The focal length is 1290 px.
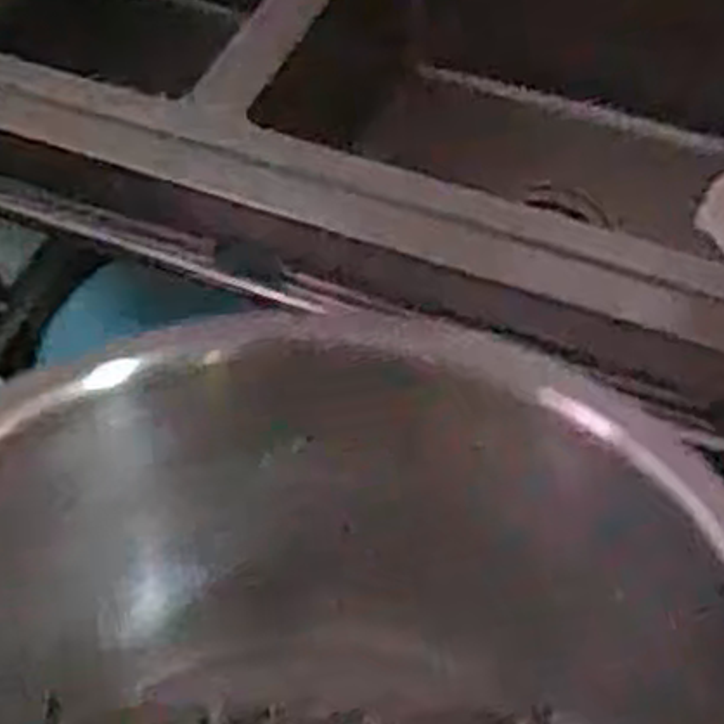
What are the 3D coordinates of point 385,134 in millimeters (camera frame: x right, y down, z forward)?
(24, -231, 1296)

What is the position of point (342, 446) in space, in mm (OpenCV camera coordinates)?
(-9, 42, 659)

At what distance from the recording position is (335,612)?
65.9 centimetres

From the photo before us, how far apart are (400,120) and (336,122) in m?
0.065

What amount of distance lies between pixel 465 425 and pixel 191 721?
19.3 centimetres

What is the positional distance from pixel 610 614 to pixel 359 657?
0.413ft

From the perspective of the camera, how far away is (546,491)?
648mm

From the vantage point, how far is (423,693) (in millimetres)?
653

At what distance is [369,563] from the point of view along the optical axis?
66.2 centimetres

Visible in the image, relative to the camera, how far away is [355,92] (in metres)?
1.281

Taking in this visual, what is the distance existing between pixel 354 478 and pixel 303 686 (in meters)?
0.103

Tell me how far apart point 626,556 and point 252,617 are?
0.614 ft

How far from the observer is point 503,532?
654 millimetres

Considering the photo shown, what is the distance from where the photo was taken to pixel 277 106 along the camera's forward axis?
1.285 m

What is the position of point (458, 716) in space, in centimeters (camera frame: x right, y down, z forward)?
(4.8, 17.3, 64.9)

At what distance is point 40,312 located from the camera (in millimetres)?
1868

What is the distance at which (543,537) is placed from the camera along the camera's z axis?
0.648m

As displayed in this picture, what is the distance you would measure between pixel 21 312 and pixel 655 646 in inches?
54.95
